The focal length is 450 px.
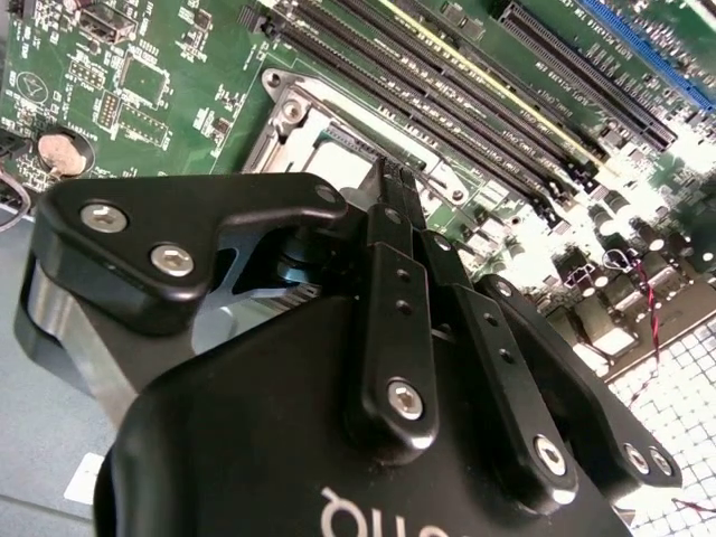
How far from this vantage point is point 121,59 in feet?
0.58

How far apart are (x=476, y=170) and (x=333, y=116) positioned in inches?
2.67

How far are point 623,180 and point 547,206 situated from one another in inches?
1.51

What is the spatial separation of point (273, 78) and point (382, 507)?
16.7cm

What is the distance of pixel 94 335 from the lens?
7.1 centimetres

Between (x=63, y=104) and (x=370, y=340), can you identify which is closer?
(x=370, y=340)

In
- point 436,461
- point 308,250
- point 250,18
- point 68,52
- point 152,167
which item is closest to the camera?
point 436,461

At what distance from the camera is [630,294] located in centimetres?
22.0

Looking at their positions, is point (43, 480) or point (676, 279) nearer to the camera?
point (43, 480)

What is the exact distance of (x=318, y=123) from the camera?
0.18 m

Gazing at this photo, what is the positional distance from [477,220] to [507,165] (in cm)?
3.1

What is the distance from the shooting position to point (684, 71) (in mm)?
148

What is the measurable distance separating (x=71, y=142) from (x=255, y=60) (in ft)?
0.30

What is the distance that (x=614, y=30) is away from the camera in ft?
0.53

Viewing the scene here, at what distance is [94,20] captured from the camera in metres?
0.16

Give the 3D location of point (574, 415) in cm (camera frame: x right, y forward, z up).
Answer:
(5.0, 10.0, -3.4)

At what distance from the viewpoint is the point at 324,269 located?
12.0cm

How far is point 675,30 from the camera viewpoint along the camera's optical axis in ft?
0.41

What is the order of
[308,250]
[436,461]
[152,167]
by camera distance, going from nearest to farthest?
[436,461] → [308,250] → [152,167]

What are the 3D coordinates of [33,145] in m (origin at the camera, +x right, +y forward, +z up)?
(-0.149, 0.202, 0.056)

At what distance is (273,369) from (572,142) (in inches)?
5.39

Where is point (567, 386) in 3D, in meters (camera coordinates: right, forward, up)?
(0.050, 0.104, -0.028)

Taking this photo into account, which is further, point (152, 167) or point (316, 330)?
point (152, 167)
